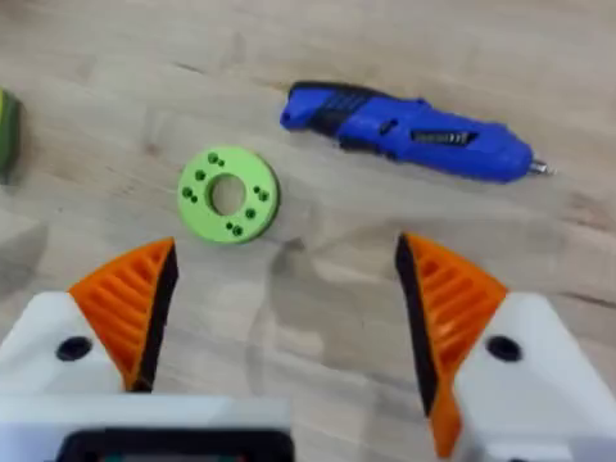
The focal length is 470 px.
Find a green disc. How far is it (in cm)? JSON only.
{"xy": [227, 196], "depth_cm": 42.9}
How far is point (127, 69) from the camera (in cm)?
45.1
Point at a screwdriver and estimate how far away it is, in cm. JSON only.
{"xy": [404, 128], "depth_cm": 37.4}
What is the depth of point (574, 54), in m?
0.40
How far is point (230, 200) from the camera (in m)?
0.43
